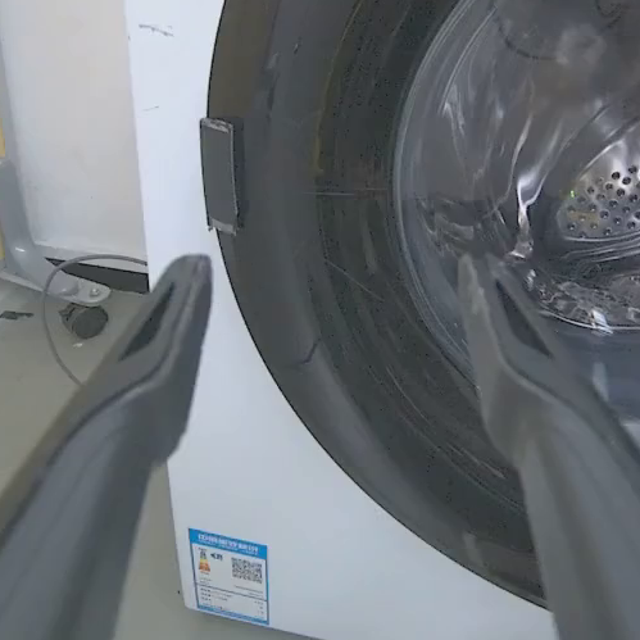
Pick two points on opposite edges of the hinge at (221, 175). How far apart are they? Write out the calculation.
Real span ≈ 6.1 cm
Opposite edges: (220, 118), (224, 233)
Span in the image = sqrt((224 - 220)^2 + (233 - 118)^2) = 115 px
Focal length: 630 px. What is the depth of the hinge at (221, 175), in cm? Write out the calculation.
Distance = focal length * real span / span in the image = 630 * 6.1 / 115 = 33.4 cm
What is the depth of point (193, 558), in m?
0.525
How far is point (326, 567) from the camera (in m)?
0.493
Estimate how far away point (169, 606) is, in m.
0.592
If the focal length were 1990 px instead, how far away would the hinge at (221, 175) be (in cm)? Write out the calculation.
Distance = focal length * real span / span in the image = 1990 * 6.1 / 115 = 105.6 cm
